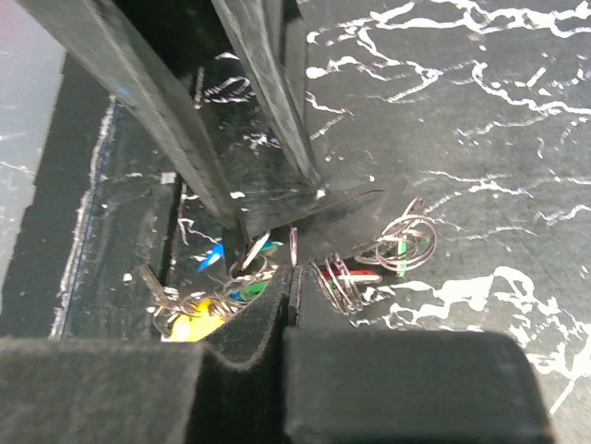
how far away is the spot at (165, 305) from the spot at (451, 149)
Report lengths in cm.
20.4

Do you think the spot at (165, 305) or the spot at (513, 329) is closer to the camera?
spot at (513, 329)

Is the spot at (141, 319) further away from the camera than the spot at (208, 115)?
No.

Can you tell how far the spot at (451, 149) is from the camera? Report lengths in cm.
24.8

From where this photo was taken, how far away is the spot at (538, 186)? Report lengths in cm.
22.7

